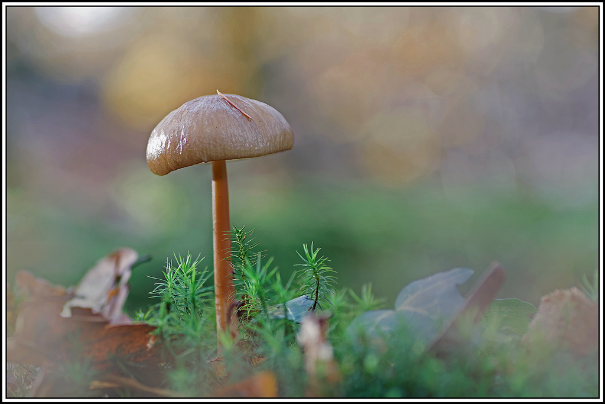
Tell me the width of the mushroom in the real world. around 4.4 centimeters
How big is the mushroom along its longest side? around 7.4 centimeters
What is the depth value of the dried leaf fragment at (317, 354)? around 9.5 centimeters
